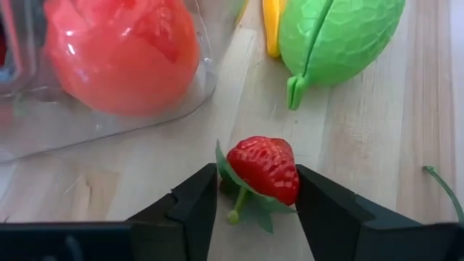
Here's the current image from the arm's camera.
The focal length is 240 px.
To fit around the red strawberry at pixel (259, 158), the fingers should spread 3.2 cm.
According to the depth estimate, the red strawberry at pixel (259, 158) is 9.7 cm from the camera.
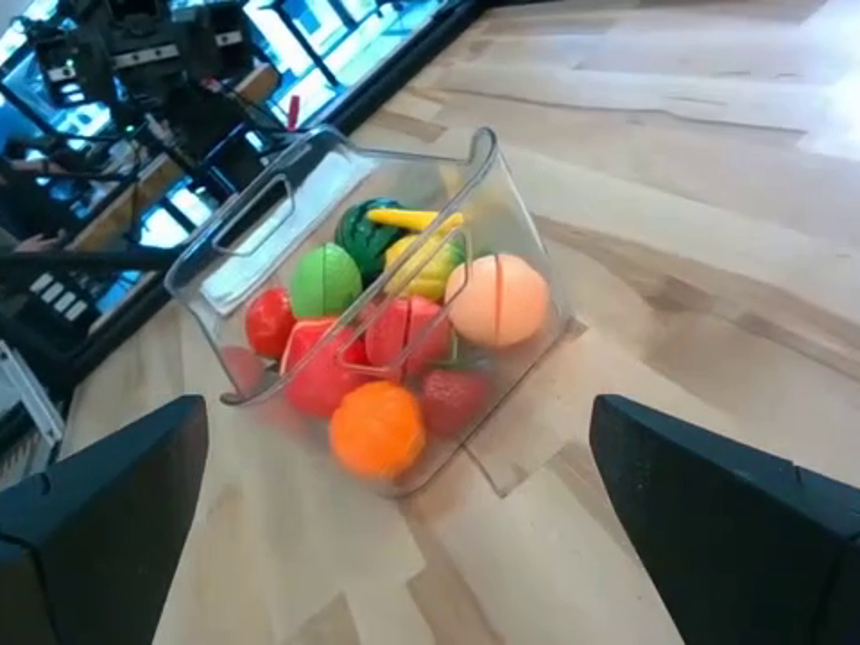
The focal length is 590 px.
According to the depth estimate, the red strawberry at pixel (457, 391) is 28.6 cm from the camera.
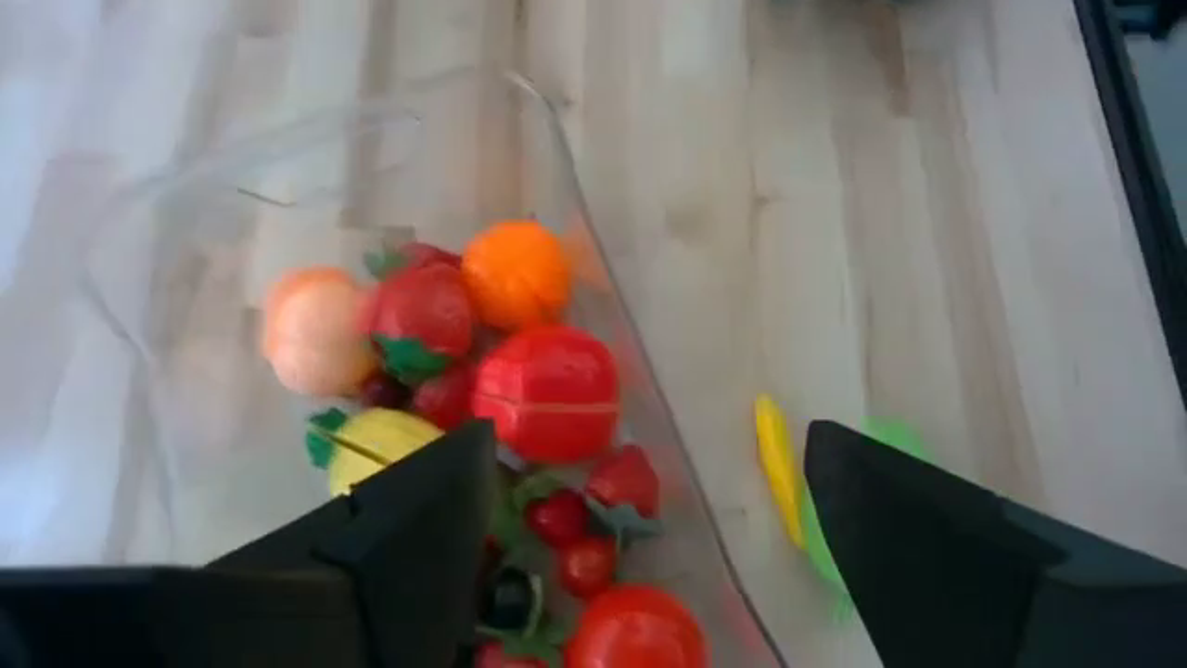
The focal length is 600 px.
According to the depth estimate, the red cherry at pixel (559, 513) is 24.0 cm from the camera.
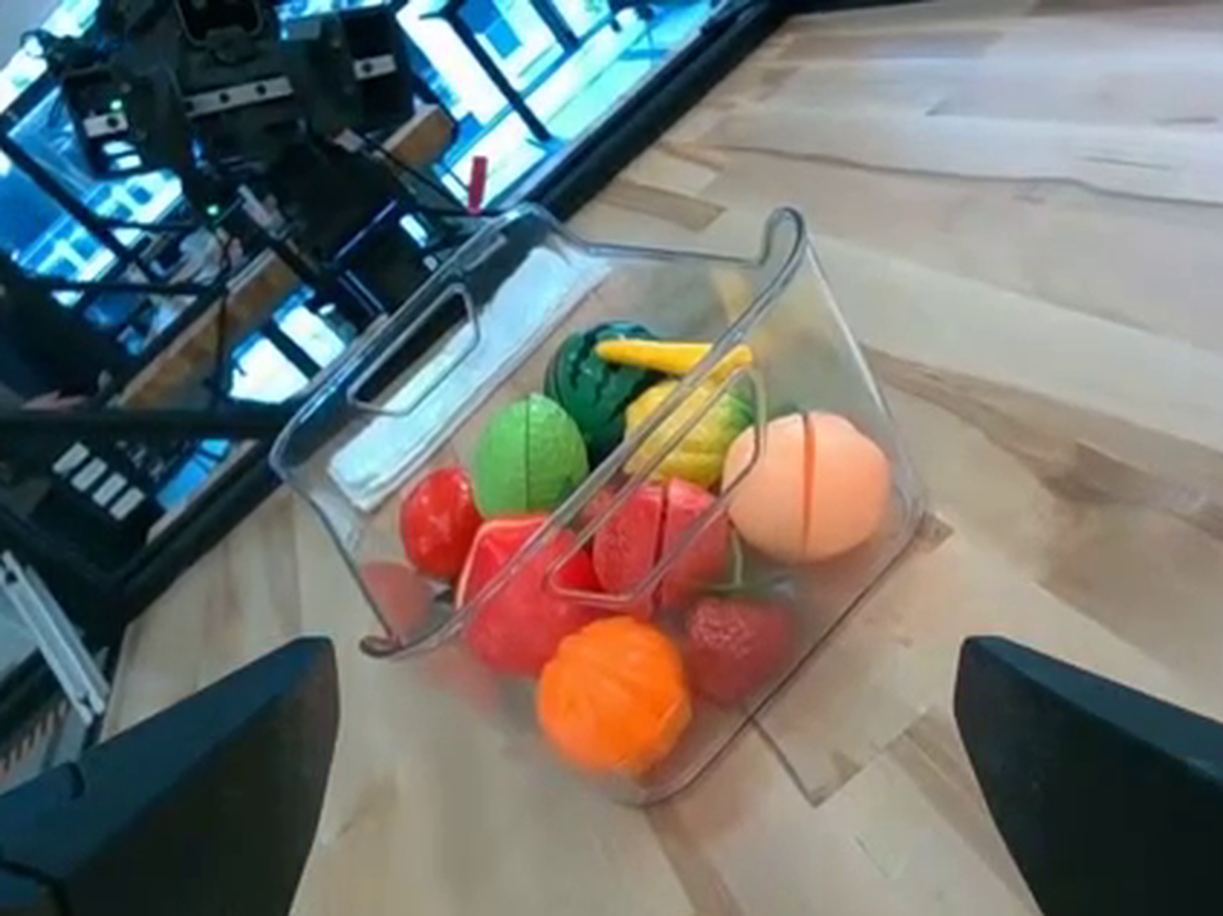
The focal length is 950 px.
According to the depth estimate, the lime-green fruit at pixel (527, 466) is 37.2 cm from the camera.
